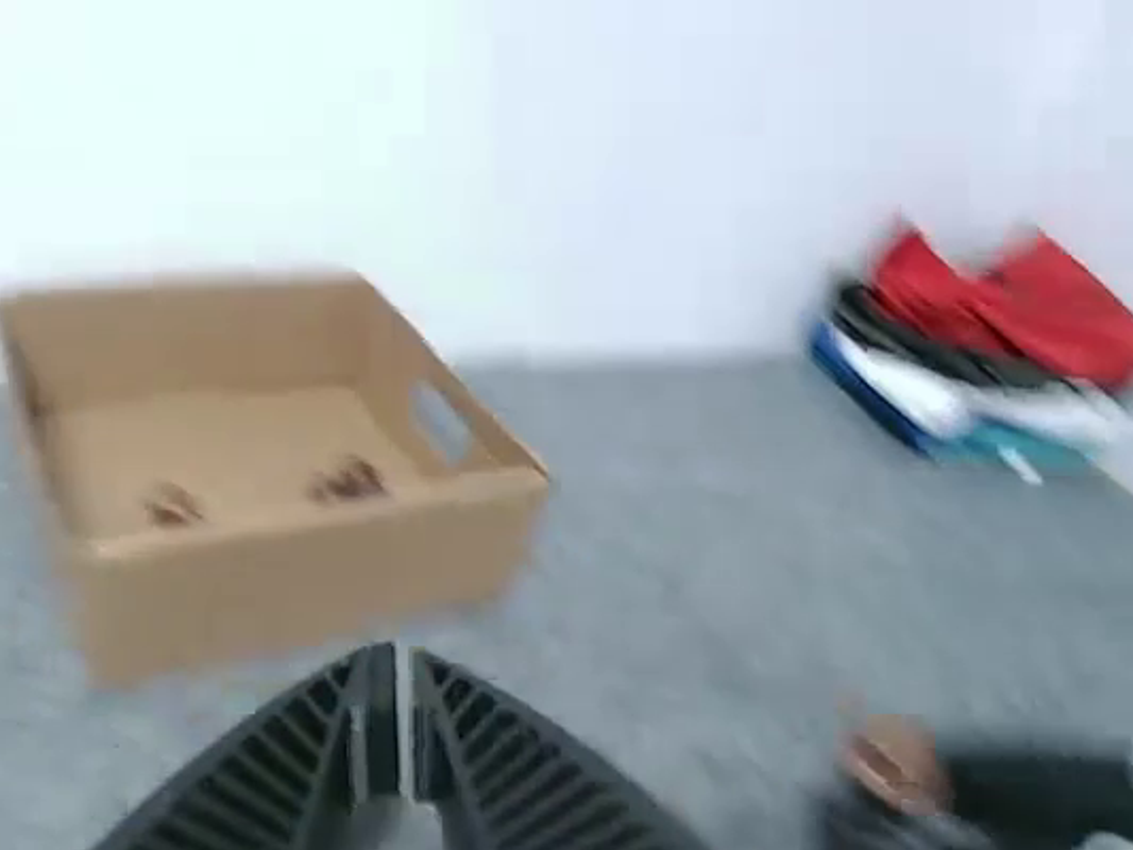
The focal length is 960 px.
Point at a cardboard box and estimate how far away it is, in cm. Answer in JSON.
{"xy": [234, 392], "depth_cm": 53.3}
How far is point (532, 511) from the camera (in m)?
0.41
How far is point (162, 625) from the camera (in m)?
0.35
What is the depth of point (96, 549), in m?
0.32
